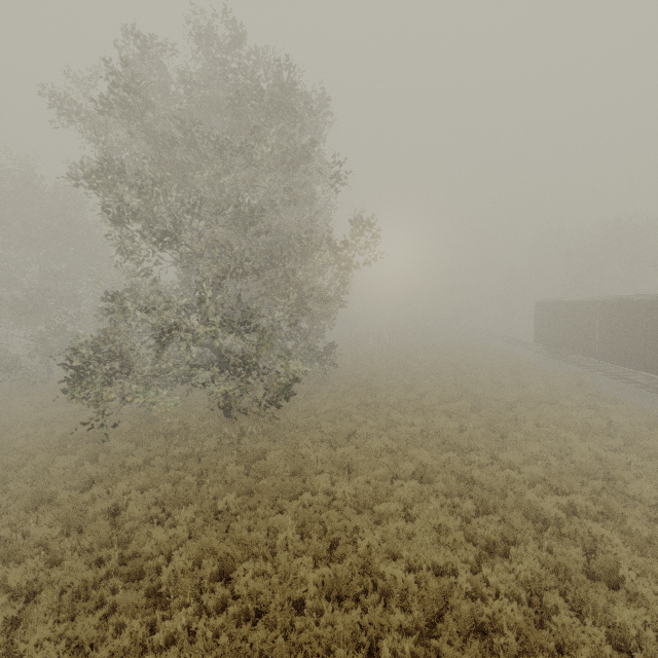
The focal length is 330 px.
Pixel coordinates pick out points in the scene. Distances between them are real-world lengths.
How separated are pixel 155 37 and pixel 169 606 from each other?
17.2m

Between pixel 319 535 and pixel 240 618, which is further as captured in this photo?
pixel 319 535

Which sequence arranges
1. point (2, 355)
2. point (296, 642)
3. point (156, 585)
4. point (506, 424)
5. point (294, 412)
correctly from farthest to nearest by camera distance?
point (2, 355), point (294, 412), point (506, 424), point (156, 585), point (296, 642)

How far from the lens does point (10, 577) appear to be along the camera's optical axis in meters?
6.51

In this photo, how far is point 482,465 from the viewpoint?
36.2ft

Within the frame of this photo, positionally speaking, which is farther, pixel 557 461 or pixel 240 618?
pixel 557 461

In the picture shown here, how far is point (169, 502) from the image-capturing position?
903 cm

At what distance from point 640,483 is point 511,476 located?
3127mm

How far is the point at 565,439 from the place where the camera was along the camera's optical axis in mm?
12266

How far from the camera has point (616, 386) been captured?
1883 cm

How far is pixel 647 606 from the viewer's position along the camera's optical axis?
560 cm

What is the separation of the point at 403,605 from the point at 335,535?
2116 mm

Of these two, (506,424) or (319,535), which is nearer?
(319,535)

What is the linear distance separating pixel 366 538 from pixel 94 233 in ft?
108

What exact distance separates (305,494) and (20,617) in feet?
19.4

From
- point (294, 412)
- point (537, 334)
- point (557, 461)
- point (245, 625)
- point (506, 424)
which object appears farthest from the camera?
point (537, 334)

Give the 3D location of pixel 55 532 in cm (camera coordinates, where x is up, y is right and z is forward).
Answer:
(-484, -653, 784)

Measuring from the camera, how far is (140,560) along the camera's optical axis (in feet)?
22.8

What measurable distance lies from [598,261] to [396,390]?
30.7m

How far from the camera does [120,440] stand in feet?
44.9

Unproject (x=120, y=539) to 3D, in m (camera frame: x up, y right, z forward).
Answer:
(-4.96, -4.91, 7.77)

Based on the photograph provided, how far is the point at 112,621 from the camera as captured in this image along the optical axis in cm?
564

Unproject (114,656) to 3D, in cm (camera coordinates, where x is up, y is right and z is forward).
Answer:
(-497, -325, 499)
